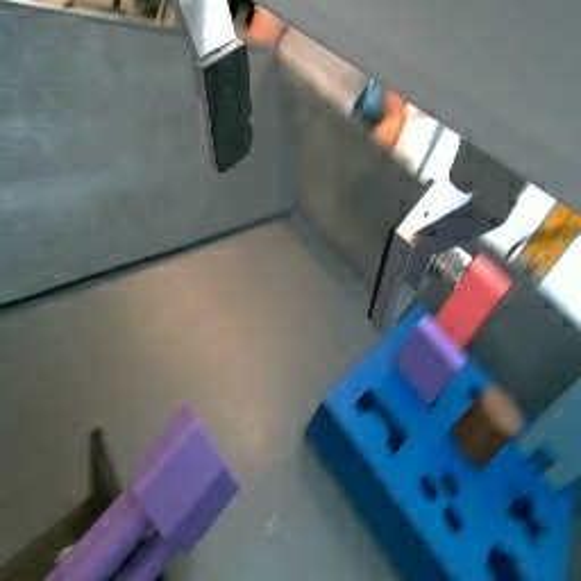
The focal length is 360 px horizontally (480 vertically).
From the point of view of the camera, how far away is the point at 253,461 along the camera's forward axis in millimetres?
332

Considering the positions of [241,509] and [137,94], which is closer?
[241,509]

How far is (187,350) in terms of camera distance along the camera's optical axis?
37.5 centimetres

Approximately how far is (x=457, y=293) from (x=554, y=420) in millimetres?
136

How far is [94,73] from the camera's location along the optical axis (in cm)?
38.8

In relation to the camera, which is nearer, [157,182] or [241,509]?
[241,509]

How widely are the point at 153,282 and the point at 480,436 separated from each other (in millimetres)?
369

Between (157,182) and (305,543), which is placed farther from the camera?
(157,182)

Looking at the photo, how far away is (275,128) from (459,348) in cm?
38.0

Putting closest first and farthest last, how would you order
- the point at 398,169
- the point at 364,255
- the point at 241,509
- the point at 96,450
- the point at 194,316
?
the point at 96,450, the point at 241,509, the point at 194,316, the point at 398,169, the point at 364,255

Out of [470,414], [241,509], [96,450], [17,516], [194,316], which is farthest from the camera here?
[194,316]

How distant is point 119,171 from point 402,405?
1.210 feet

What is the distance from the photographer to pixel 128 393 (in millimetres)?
324

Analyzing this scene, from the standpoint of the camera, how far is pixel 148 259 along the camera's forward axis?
0.43 m

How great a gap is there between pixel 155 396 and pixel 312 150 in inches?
15.46

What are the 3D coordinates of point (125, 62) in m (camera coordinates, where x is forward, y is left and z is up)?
(0.414, 0.186, 0.202)

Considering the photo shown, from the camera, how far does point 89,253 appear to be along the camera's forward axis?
375 millimetres

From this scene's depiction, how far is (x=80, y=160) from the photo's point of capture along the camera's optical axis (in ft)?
1.22

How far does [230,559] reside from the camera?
27.8 centimetres

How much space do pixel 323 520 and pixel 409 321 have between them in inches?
8.98

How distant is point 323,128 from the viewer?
1.874 ft

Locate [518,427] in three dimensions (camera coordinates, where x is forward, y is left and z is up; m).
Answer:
(0.337, -0.226, -0.099)

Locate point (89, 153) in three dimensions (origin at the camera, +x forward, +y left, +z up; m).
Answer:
(0.380, 0.210, 0.112)
